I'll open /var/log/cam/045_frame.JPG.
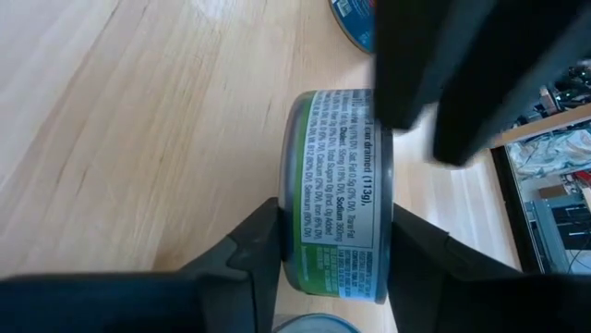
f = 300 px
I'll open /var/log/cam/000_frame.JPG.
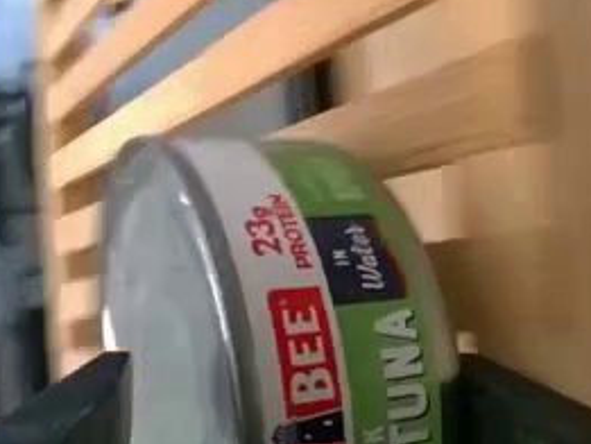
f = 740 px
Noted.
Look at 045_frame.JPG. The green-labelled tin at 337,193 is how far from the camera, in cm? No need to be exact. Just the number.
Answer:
9
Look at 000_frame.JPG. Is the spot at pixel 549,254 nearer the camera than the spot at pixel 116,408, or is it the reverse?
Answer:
spot at pixel 116,408
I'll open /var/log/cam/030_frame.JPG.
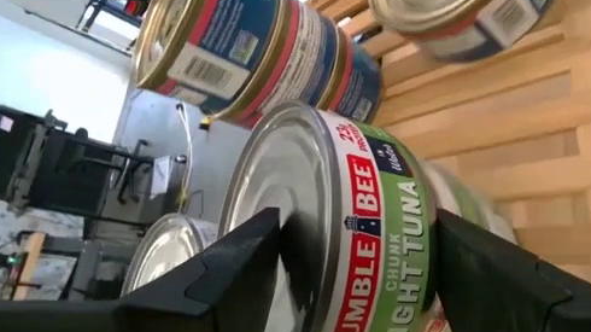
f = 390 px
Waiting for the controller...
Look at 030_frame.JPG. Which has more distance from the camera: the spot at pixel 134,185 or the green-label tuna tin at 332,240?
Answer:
spot at pixel 134,185
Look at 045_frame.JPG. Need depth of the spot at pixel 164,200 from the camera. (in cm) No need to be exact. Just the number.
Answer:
11
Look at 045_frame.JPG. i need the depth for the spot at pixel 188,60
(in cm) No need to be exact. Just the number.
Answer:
14
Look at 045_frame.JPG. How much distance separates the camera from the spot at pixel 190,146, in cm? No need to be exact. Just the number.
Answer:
12
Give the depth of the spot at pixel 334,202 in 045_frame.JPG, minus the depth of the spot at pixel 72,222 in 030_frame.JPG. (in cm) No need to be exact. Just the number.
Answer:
-322
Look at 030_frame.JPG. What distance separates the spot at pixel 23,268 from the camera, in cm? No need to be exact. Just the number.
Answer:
231
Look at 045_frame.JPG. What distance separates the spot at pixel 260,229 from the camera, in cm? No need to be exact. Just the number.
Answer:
8
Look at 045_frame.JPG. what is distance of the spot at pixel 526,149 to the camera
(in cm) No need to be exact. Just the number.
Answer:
372
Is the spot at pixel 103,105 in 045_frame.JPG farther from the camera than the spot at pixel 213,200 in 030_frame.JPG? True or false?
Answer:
false
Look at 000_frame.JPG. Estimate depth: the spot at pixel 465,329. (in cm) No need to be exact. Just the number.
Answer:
12
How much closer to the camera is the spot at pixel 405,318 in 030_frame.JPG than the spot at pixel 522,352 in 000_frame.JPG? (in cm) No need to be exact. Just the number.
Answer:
2
